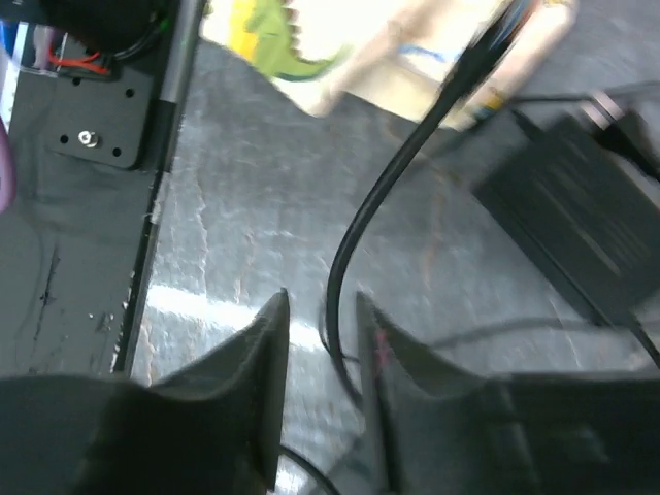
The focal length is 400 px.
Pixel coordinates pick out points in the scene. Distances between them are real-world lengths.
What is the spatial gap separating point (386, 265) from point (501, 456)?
22.8 centimetres

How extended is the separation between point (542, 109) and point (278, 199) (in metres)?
0.174

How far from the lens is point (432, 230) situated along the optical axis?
0.840 ft

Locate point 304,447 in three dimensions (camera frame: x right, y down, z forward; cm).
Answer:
(-1.6, 13.4, 27.1)

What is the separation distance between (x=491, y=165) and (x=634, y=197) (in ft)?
0.250

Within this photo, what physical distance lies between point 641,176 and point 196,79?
28.4 centimetres

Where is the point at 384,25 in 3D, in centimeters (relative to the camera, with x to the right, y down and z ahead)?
(2.8, -11.3, 20.3)

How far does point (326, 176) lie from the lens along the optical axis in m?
0.264

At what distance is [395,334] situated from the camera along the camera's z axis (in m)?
0.104

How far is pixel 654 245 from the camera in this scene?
0.207 meters

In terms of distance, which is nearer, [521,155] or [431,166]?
[521,155]

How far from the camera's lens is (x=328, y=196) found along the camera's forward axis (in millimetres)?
264

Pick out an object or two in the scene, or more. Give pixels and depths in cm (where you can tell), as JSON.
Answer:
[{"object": "small adapter brick", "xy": [572, 217], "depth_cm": 21.2}, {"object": "black cable", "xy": [353, 232]}]

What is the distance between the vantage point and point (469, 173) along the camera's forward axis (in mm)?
252

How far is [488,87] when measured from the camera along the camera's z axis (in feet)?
0.718

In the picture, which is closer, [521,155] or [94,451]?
[94,451]

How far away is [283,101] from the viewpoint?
266 millimetres

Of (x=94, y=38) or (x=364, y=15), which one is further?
(x=94, y=38)
